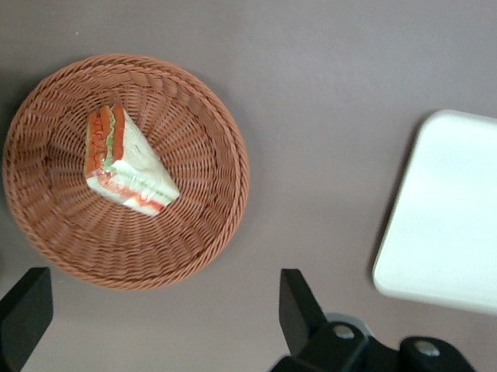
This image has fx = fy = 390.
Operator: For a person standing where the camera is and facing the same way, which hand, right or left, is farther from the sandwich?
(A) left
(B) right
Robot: (B)
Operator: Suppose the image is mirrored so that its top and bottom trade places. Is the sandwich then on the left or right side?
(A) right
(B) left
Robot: (B)
